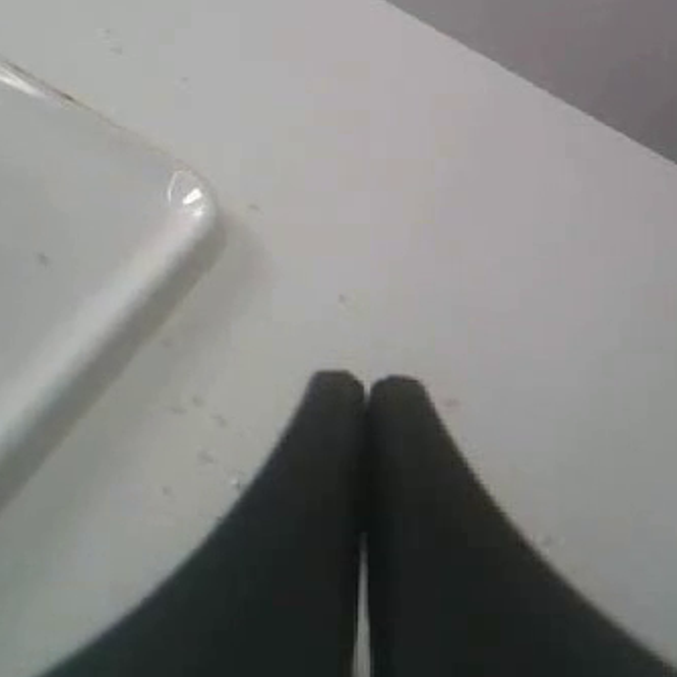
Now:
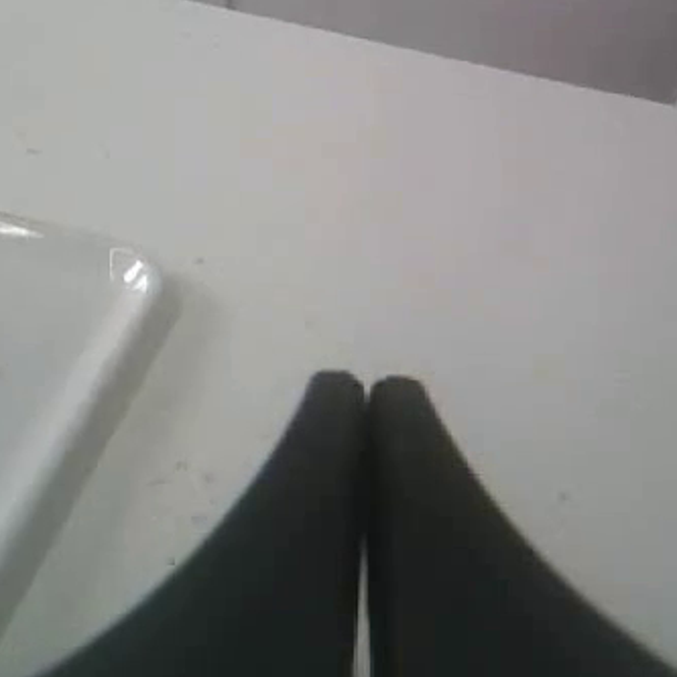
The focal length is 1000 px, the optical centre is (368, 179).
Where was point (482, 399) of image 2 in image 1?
[488, 419]
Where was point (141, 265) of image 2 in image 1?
[199, 194]
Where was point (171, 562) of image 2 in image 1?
[173, 490]
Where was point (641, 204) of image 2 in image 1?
[671, 272]
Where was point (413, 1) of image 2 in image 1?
[496, 5]
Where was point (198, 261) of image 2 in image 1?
[251, 205]
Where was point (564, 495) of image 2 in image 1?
[545, 533]
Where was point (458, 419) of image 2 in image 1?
[462, 431]
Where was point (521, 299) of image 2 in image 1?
[542, 333]
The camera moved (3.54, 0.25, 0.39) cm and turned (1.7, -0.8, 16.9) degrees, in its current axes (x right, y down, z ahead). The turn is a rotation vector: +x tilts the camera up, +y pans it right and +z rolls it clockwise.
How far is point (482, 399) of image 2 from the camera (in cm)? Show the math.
In image 1: (488, 419)
Lens distortion: small
Without the rotation = (488, 419) rotated by (-1.7, 0.8, -16.9) degrees = (572, 403)
Shift in x = 572 − 482 = 90 px
Pixels from centre = 572 − 368 = 204 px
Depth = (focal length × move right − pixels from centre × move ahead) / shift = (1000 × 3.54 − 204 × 0.39) / 90 = (3540 − 79.56) / 90 = 3460.44 / 90 = 38.4 cm
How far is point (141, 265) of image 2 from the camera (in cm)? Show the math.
In image 1: (199, 194)
Lens distortion: small
Without the rotation = (199, 194) rotated by (-1.7, 0.8, -16.9) degrees = (229, 270)
Shift in x = 229 − 141 = 88 px
Pixels from centre = 229 − 368 = -139 px
Depth = (focal length × move right − pixels from centre × move ahead) / shift = (1000 × 3.54 − (-139) × 0.39) / 88 = (3540 − (-54.21)) / 88 = 3594.21 / 88 = 40.8 cm
